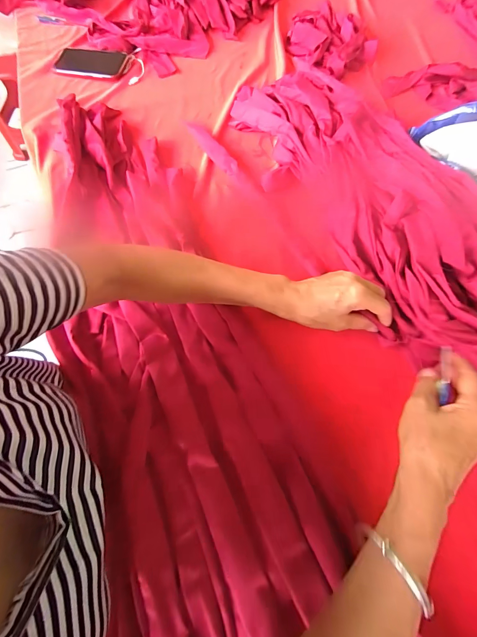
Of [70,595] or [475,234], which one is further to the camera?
[475,234]

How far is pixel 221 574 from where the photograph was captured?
336 mm

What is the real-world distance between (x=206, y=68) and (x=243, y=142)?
0.24m

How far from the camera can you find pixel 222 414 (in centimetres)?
35.8

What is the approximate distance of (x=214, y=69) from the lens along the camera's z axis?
558 millimetres

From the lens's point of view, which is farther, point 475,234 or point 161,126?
point 161,126

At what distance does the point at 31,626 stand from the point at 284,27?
1.17 m

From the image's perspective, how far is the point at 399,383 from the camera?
38.8 cm

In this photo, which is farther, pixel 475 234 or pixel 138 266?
pixel 475 234

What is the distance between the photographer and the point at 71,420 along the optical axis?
0.980 feet

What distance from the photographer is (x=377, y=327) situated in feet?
1.25

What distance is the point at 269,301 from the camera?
1.157 ft

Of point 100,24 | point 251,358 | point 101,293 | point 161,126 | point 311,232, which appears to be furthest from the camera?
point 100,24

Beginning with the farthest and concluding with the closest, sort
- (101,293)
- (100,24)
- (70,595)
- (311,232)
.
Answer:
(100,24)
(311,232)
(101,293)
(70,595)

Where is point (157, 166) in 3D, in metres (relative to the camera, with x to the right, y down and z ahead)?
(-0.137, -0.261, 0.471)

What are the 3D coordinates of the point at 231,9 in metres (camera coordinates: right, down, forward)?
(-0.016, -0.745, 0.599)

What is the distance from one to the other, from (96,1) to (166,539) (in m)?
1.12

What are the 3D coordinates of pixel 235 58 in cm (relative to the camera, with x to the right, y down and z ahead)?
(-0.5, -58.0, 57.4)

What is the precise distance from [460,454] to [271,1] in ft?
3.23

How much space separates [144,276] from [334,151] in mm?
354

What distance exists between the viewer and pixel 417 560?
0.859 ft

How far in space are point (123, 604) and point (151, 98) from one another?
2.415ft

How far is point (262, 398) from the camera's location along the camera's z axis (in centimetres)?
35.9
